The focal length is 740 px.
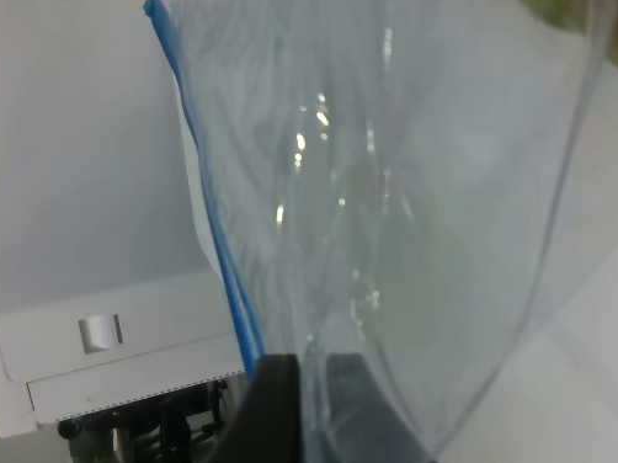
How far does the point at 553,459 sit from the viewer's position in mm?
259

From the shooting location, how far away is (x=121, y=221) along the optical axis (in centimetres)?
78.1

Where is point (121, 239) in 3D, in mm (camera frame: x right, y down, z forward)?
(-203, 9, 798)

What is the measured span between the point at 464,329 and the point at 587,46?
11.7 centimetres

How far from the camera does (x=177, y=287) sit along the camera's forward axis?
4.854 feet

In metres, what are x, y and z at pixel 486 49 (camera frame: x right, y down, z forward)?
(0.061, -0.063, 0.258)

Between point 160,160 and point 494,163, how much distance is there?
535 mm

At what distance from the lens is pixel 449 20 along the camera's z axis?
10.75 inches

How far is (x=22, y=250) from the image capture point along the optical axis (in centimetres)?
75.9

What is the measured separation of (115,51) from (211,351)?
1.052 metres

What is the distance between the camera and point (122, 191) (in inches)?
29.79

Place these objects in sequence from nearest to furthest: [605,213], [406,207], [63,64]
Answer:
1. [605,213]
2. [406,207]
3. [63,64]

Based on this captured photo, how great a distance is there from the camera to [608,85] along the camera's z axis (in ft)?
0.694

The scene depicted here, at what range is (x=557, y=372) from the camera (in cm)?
24.6

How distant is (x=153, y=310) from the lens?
1500mm

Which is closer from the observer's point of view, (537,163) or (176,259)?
(537,163)

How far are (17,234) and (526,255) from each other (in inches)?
23.98

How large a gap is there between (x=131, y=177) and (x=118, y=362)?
0.901 m

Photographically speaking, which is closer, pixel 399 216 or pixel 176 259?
pixel 399 216

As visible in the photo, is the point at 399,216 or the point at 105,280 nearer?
the point at 399,216

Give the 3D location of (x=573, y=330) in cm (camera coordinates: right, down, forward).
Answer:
(8.3, 3.1, 23.9)

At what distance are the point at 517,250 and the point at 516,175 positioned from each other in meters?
0.026

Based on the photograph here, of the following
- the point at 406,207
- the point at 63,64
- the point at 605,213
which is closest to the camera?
the point at 605,213
